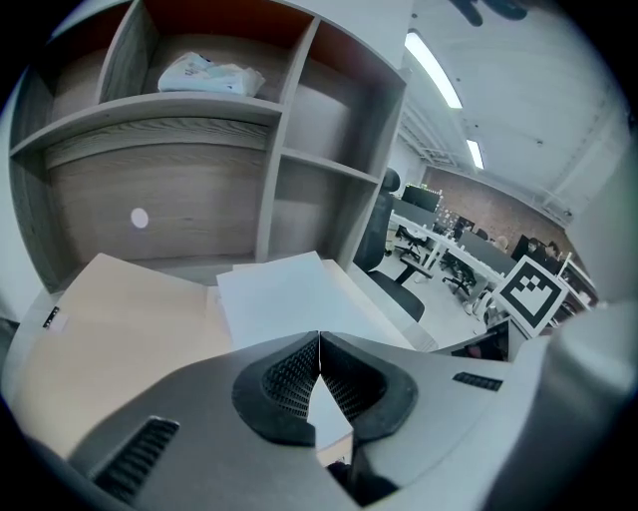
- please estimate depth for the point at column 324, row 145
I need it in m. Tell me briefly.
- 0.35 meters from the camera.
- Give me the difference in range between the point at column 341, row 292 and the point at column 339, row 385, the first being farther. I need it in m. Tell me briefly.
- Around 0.21 meters deeper.
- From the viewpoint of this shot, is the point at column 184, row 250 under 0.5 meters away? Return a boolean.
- true
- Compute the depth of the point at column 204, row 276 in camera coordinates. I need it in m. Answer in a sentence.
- I'd say 0.29 meters.
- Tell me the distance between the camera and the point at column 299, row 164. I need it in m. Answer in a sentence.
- Its depth is about 0.35 meters.
